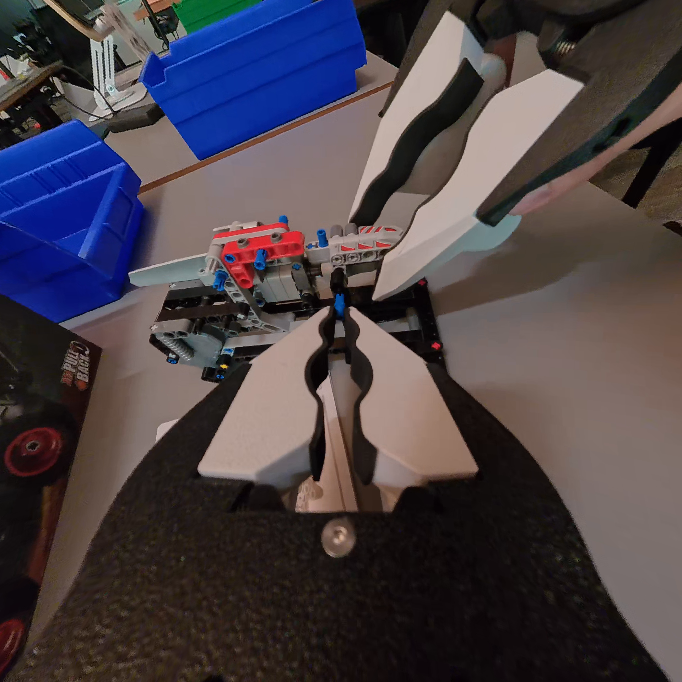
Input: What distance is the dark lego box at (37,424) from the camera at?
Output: About 19.0 cm.
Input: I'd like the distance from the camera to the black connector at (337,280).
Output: About 14.6 cm.
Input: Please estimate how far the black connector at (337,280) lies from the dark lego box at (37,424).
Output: About 22.2 cm.
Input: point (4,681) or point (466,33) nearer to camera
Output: Point (466,33).
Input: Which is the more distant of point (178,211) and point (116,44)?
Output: Point (116,44).
